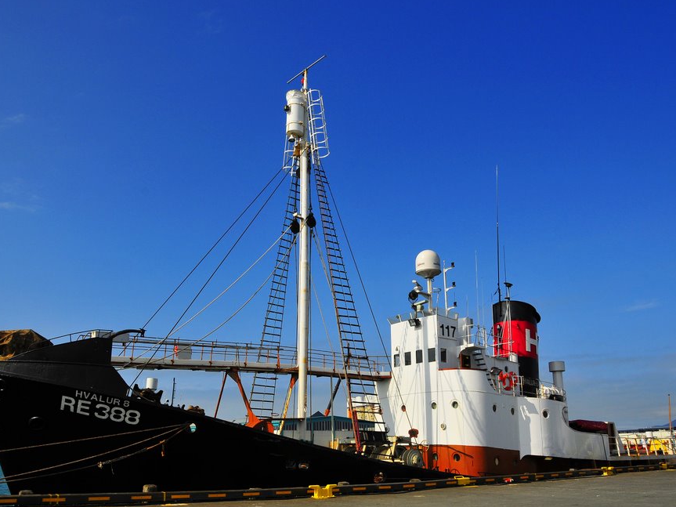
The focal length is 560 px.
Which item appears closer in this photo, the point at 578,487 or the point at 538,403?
the point at 578,487

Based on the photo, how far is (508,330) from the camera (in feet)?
81.6

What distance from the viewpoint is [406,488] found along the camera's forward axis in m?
16.3

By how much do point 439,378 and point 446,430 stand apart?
5.87 feet

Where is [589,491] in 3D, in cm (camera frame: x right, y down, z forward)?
(734, 696, 1683)

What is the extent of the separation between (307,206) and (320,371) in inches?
305

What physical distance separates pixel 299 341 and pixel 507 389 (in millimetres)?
8685

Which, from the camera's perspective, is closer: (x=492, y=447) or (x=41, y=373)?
(x=41, y=373)

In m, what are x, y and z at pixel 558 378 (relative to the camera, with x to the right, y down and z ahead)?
(10.05, 5.70, 26.25)

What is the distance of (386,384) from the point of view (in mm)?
23581

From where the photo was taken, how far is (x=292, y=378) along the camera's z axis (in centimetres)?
2241

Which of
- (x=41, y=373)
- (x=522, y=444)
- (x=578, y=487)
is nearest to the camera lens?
(x=41, y=373)

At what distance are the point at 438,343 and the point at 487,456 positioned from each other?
4181 mm

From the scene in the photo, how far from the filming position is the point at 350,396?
17919mm

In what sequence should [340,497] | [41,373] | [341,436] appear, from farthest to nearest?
[341,436] → [340,497] → [41,373]

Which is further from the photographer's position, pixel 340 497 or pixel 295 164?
pixel 295 164

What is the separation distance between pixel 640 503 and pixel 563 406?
922 cm

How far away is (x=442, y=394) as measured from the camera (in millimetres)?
20450

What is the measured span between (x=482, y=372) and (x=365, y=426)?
8.78 metres

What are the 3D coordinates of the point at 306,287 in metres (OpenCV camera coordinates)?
(-1.03, 1.12, 18.34)

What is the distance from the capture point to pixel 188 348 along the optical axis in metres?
20.9

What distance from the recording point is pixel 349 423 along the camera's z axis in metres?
30.2

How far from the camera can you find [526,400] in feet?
72.3
